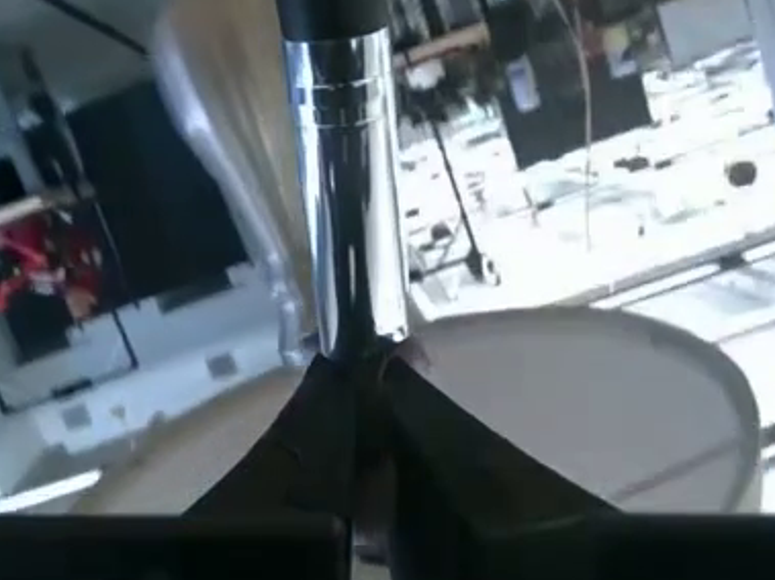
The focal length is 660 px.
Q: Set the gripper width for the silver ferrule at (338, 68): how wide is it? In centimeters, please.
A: 1.3cm
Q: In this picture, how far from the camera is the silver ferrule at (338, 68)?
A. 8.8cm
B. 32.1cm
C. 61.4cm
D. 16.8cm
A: A
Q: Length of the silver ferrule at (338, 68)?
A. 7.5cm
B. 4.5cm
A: B
